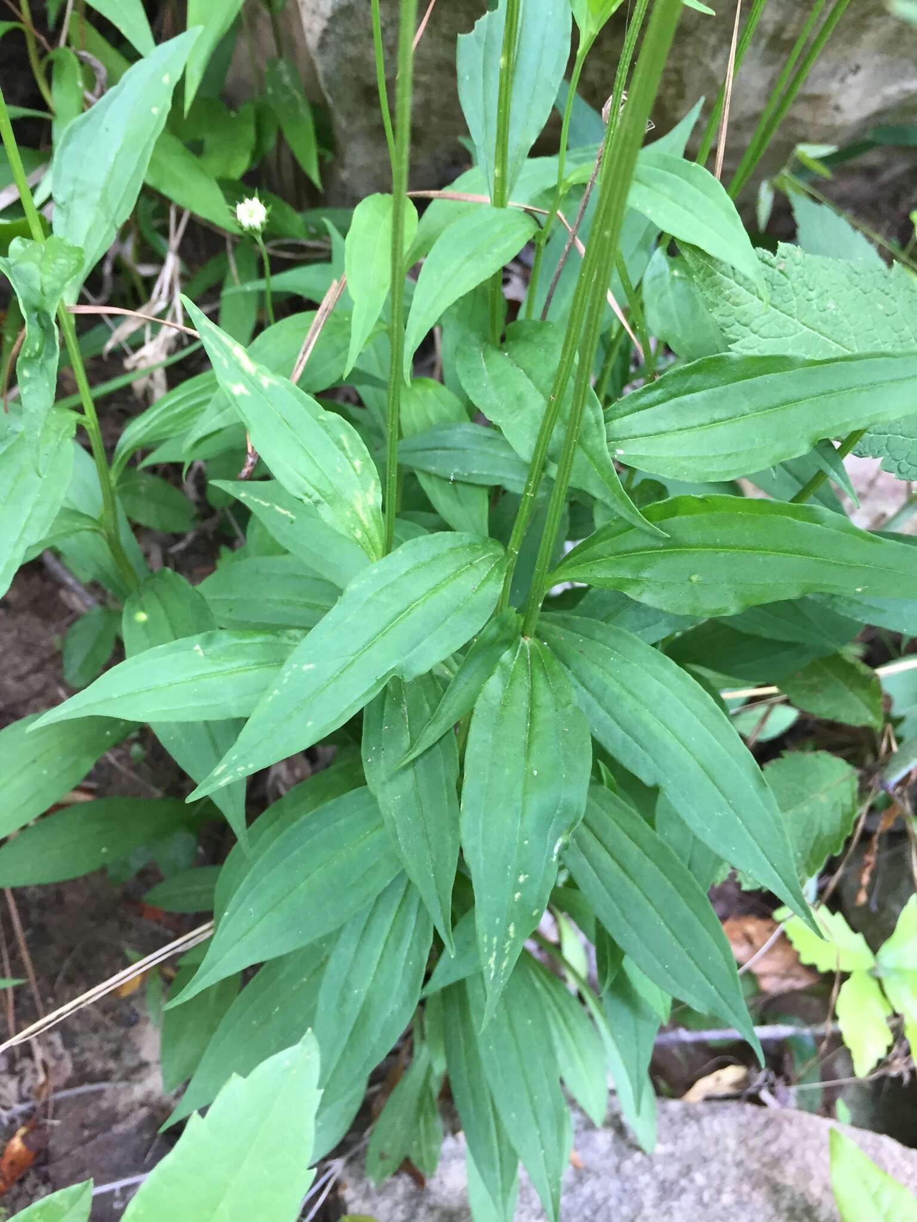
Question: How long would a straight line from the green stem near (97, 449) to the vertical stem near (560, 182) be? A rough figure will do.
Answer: The green stem near (97, 449) and the vertical stem near (560, 182) sit about 19 centimetres from each other.

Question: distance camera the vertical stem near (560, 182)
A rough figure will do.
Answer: The camera sees the vertical stem near (560, 182) at a depth of 31 centimetres.

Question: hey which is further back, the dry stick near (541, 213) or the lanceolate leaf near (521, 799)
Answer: Depth comparison of the dry stick near (541, 213) and the lanceolate leaf near (521, 799): the farther is the dry stick.

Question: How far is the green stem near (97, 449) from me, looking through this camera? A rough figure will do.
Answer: From where the picture was taken, the green stem near (97, 449) is about 34 centimetres away.

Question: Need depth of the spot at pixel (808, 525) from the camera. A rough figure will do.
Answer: The estimated depth of the spot at pixel (808, 525) from the camera is 26 centimetres.

